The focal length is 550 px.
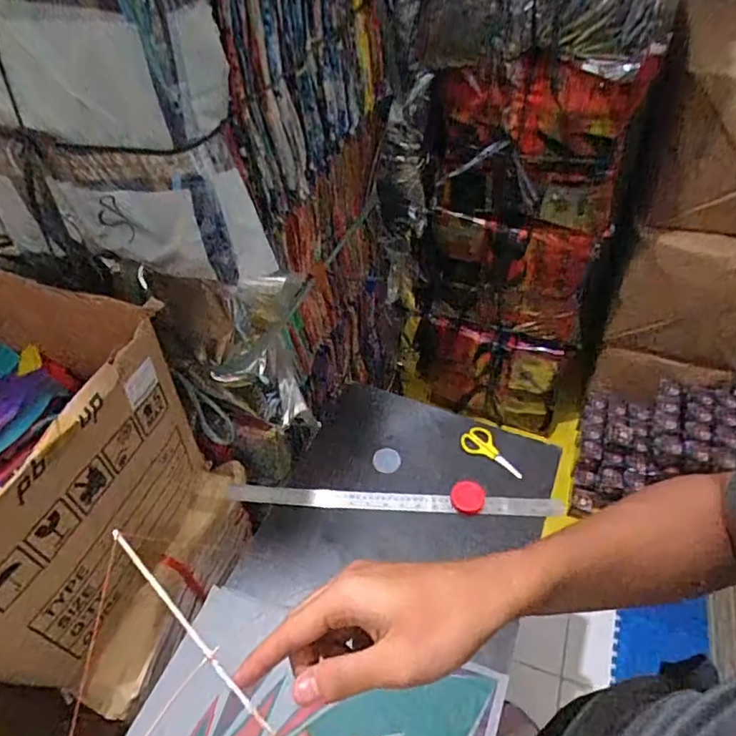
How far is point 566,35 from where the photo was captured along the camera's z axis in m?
0.932

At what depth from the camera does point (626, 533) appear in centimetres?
37.6

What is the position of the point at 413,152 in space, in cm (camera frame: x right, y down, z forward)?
(10.8, -50.7, 129.4)

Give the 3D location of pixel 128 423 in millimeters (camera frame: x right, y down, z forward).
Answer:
(-307, 72, 713)

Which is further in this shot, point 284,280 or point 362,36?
point 362,36

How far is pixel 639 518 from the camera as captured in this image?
390 mm

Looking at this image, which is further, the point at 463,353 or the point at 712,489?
the point at 463,353

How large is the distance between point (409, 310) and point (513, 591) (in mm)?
1275

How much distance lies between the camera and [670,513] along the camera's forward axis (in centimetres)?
39.5

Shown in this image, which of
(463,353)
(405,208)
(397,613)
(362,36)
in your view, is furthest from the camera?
(463,353)

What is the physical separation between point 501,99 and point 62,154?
0.741 meters

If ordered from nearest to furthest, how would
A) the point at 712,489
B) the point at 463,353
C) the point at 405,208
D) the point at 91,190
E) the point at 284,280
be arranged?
the point at 712,489 < the point at 91,190 < the point at 284,280 < the point at 405,208 < the point at 463,353

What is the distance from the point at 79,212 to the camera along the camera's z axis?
2.279 feet

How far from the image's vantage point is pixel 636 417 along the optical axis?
5.268 feet

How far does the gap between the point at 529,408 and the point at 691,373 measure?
0.449 metres

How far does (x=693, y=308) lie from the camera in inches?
53.74

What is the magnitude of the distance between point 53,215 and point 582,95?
2.923 ft

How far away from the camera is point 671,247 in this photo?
1.283 m

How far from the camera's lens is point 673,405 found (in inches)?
59.00

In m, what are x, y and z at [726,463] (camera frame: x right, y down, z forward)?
(0.904, 0.242, 1.388)

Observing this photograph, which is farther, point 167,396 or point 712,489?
point 167,396

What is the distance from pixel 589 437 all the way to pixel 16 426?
4.512 feet

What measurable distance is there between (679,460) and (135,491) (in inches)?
51.50
